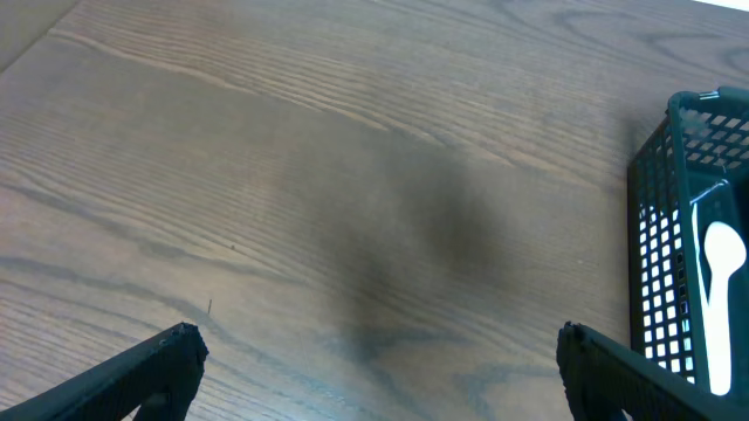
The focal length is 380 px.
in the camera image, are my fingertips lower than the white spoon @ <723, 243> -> Yep.
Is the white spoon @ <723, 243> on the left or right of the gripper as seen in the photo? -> right
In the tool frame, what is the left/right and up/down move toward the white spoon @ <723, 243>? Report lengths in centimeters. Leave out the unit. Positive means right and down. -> 32.0, 10.8
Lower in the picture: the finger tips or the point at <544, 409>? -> The point at <544, 409>.
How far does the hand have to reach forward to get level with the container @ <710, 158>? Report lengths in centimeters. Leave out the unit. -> 28.1
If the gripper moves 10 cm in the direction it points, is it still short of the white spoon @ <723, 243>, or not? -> Yep.
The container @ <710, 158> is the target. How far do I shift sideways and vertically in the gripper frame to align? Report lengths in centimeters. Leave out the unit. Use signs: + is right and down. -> 32.4, 4.2
